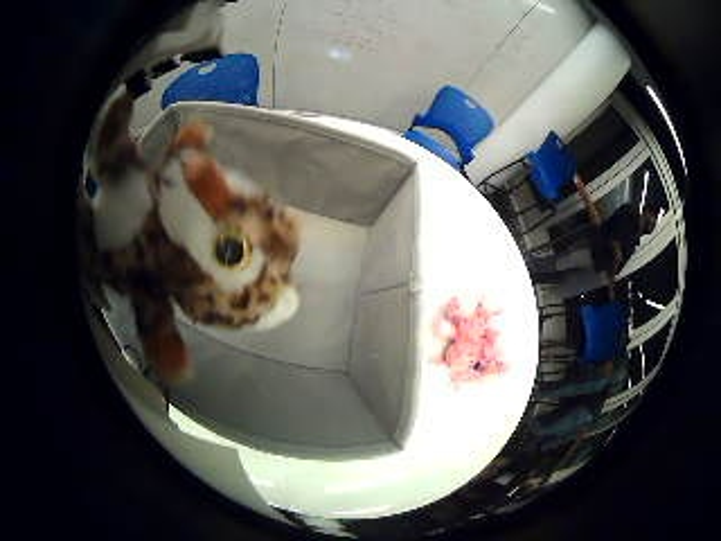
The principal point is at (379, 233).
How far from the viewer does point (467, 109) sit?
900 millimetres

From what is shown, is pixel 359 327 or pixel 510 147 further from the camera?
pixel 510 147

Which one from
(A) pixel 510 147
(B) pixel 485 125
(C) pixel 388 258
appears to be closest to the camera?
(C) pixel 388 258

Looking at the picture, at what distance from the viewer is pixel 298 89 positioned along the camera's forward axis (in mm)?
1015

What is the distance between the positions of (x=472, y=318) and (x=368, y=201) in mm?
233

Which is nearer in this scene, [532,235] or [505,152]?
[505,152]

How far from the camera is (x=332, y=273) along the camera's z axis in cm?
22.3

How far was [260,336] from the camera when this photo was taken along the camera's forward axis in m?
0.15

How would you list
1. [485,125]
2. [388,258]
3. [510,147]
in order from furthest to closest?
[510,147] > [485,125] > [388,258]

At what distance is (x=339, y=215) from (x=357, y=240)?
0.153ft

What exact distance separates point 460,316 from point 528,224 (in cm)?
277.9

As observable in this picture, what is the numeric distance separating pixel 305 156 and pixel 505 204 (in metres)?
2.87

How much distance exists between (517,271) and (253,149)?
0.64 metres

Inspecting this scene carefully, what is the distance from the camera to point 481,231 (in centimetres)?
40.2

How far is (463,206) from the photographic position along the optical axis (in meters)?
0.41

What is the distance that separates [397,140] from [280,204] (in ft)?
1.11

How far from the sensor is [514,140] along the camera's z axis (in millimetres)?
1312

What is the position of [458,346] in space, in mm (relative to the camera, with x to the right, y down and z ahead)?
(117, 179, 214)

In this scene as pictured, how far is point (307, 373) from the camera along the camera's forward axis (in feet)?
0.46

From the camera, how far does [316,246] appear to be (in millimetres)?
231

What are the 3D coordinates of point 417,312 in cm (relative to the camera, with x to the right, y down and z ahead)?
(2.1, 4.9, 9.4)

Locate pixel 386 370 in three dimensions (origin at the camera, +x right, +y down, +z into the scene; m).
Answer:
(0.003, 0.101, 0.099)

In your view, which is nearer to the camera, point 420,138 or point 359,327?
point 359,327
